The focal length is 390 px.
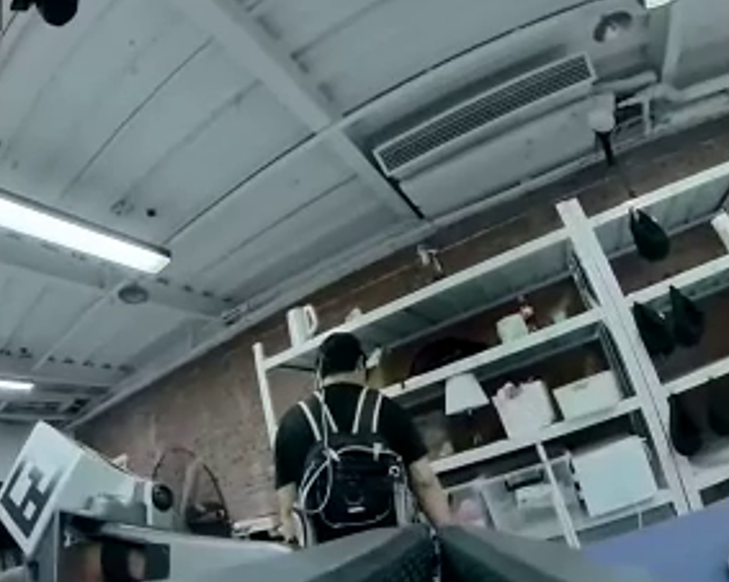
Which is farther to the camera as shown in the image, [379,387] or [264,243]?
[264,243]

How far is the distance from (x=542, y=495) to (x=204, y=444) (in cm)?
293.1

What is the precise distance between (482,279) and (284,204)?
143.1cm

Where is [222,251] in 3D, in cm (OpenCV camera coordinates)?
(-105.5, -30.2, 290.3)

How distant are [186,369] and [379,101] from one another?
3.026m

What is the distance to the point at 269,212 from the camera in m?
2.636

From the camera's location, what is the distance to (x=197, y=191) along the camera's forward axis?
90.09 inches

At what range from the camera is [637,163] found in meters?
2.085

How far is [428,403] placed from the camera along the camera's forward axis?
2241 mm

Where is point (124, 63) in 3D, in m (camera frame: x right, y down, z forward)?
(-1.045, -0.968, 1.481)

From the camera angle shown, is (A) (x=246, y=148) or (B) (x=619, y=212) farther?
(A) (x=246, y=148)

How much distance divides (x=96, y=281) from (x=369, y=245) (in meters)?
1.913

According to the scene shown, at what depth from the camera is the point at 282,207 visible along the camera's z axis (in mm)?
2620

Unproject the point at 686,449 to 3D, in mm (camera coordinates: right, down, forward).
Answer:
(1241, 612, 1112)

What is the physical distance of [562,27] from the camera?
168.9cm

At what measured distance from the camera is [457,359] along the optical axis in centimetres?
177.7

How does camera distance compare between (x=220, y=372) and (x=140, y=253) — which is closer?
(x=140, y=253)

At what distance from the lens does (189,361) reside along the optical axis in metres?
3.628

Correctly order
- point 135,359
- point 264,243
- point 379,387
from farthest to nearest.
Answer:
point 135,359
point 264,243
point 379,387

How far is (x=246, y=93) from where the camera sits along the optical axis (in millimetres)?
1796

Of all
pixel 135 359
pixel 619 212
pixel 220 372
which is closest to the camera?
pixel 619 212

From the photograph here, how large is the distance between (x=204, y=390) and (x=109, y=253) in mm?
1806

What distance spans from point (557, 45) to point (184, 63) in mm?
1855
